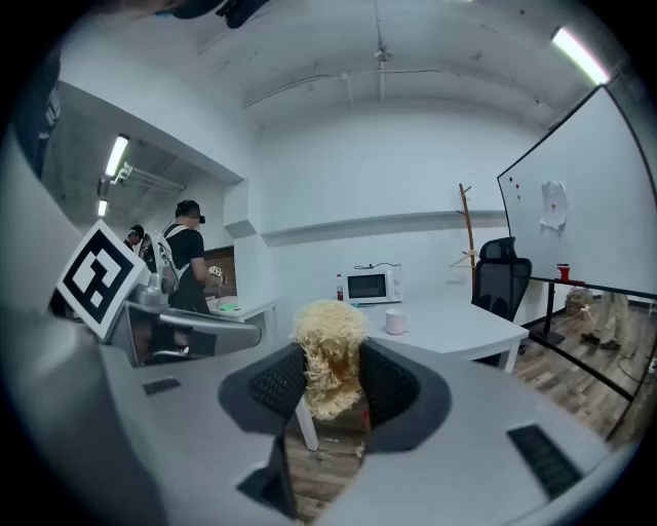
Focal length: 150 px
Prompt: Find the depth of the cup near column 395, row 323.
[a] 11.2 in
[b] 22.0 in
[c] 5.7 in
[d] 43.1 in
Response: [b]

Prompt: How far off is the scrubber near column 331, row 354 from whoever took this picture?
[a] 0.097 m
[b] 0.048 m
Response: [a]

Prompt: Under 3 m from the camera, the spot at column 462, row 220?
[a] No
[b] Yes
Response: [b]

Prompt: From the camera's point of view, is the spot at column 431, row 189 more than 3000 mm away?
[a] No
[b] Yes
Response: [a]

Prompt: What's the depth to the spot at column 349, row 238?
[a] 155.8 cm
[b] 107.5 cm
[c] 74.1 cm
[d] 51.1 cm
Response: [a]

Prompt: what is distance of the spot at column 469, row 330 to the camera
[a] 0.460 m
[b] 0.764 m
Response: [a]

